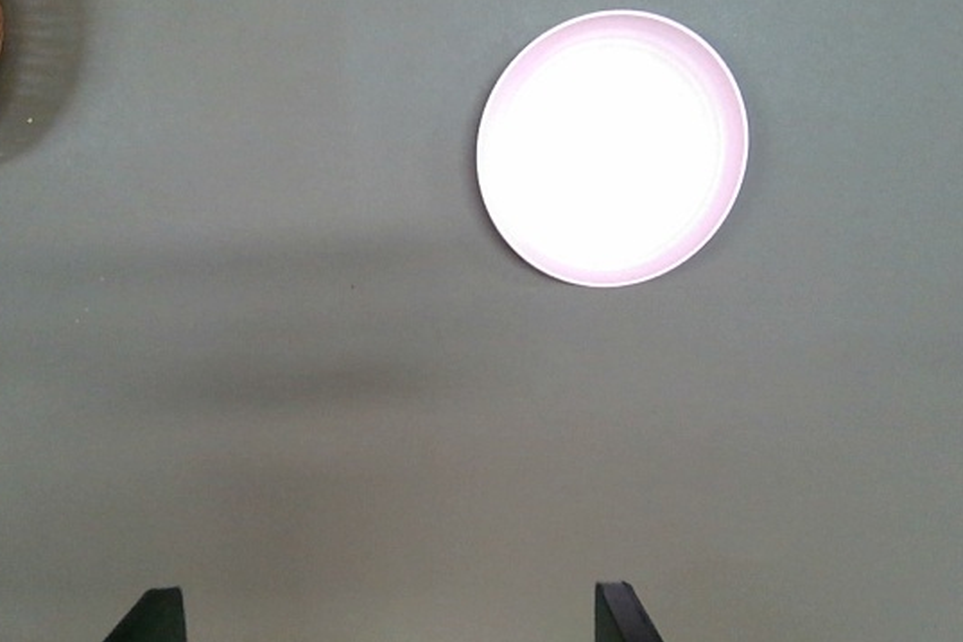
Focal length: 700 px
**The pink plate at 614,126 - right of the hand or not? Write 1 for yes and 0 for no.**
1

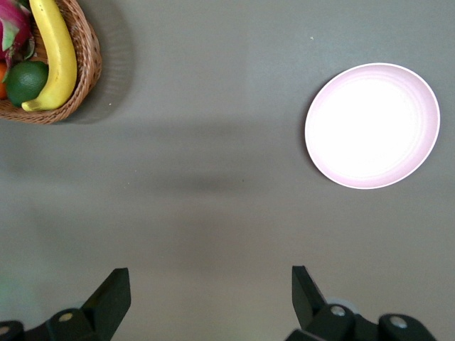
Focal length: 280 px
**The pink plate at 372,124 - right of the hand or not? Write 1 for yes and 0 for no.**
1

